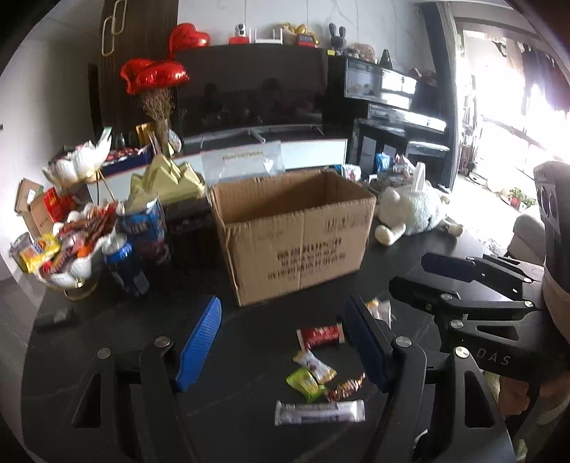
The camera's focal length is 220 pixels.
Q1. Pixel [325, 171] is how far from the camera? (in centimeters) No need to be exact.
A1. around 41 cm

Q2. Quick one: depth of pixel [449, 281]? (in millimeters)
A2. around 365 mm

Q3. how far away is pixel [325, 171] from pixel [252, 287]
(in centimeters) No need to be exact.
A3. around 26 cm

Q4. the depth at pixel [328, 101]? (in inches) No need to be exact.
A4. around 61 in

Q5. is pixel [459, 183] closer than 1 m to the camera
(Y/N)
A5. N

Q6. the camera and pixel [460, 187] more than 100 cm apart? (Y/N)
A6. Y

